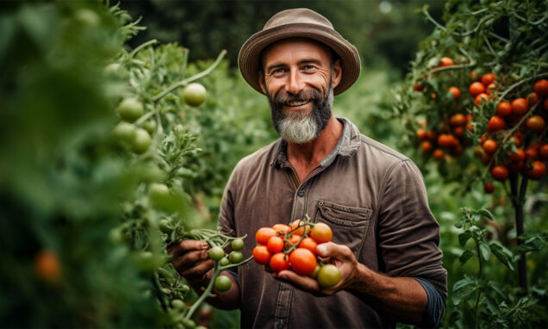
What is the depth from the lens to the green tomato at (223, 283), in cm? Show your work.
Opposite edges: (214, 283), (231, 283)
Physical span across the view ≈ 6.0 cm
Apparent span = 231 - 214 = 17 px
Focal length ≈ 410 px
Depth = focal length * physical span / apparent span = 410 * 6.0 / 17 = 144.7 cm
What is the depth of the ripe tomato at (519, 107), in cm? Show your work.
Opposite edges: (511, 106), (528, 106)
Physical span across the view ≈ 8.7 cm
Apparent span = 528 - 511 = 17 px
Depth = focal length * physical span / apparent span = 410 * 8.7 / 17 = 209.8 cm
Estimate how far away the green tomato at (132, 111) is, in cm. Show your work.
Opposite edges: (117, 110), (144, 110)
Physical span across the view ≈ 5.9 cm
Apparent span = 144 - 117 = 27 px
Depth = focal length * physical span / apparent span = 410 * 5.9 / 27 = 89.6 cm
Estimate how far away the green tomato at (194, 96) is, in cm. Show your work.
Opposite edges: (182, 94), (207, 94)
Physical span across the view ≈ 6.6 cm
Apparent span = 207 - 182 = 25 px
Depth = focal length * physical span / apparent span = 410 * 6.6 / 25 = 108.2 cm
